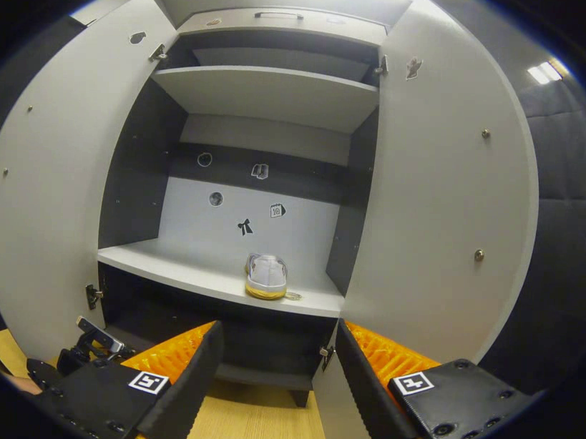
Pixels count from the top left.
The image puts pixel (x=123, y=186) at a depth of 378 mm.
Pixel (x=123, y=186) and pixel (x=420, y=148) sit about 518 mm from each other.
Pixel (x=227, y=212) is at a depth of 594 mm.
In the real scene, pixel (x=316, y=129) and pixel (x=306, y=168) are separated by 135 mm, point to point.
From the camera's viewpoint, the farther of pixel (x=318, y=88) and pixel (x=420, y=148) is pixel (x=318, y=88).
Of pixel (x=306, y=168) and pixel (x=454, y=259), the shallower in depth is pixel (x=454, y=259).
